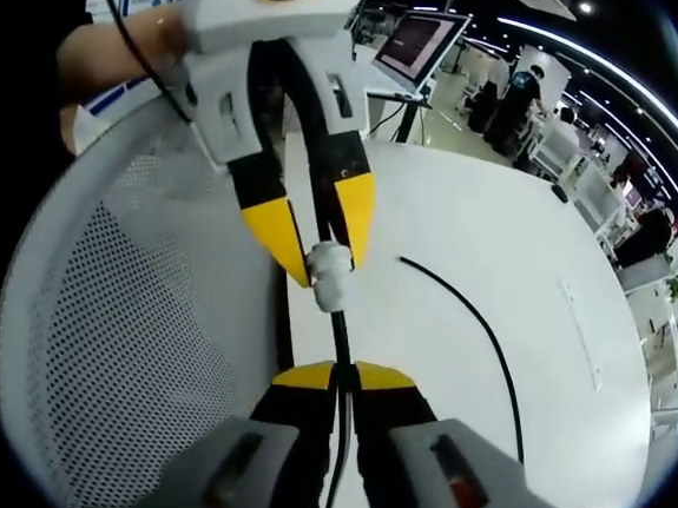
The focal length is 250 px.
### Which has more distance from the camera: point <463, 113> or point <499, 150>?
point <463, 113>

### In terms of distance from the camera, does point <520, 343> exceed point <460, 71>?
no

### Find the distance between point <401, 277> and the camera. Round it.
around 34 cm

